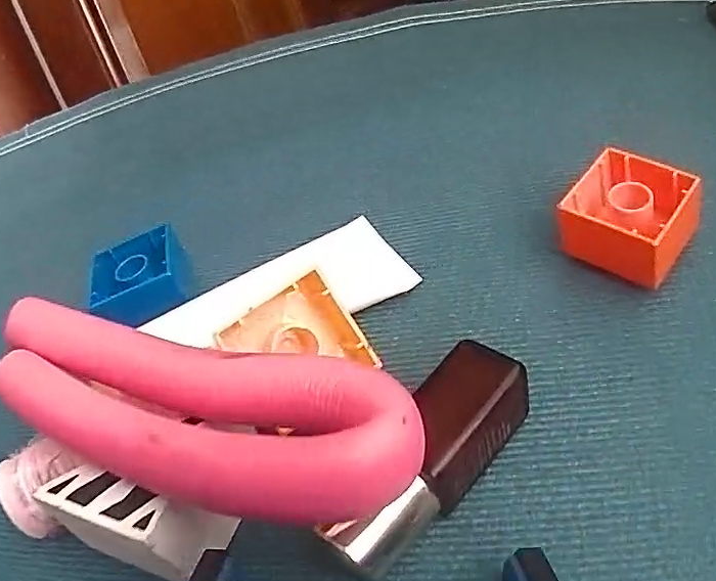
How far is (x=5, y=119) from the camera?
3.332ft

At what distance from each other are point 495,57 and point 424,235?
6.45 inches

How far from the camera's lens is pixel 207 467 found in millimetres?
107

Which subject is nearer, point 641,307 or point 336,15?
point 641,307

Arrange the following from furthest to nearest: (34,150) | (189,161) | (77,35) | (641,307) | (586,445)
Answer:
(77,35) > (34,150) > (189,161) > (641,307) > (586,445)

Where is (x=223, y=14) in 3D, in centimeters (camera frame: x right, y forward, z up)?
(-13.6, 59.4, 28.8)

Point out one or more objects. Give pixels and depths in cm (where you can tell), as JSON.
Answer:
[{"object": "white ribbed block", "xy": [133, 520], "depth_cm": 12.1}, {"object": "pink foam tube", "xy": [215, 428]}, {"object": "blue brick", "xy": [138, 274], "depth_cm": 20.2}, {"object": "small pinkish roll", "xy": [20, 489], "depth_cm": 14.2}]

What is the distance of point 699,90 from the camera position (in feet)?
0.839

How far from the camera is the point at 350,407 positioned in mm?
109

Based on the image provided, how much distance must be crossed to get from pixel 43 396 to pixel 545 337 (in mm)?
129

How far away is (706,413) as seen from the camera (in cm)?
13.5

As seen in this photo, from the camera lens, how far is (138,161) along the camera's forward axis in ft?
1.104

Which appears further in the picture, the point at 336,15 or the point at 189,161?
the point at 336,15

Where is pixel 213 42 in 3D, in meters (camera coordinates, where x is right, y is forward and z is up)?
(-0.144, 0.593, 0.256)

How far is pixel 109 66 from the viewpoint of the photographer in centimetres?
116.2

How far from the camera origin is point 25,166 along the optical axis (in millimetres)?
409

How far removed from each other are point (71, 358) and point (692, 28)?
369 millimetres

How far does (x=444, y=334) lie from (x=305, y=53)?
288 millimetres
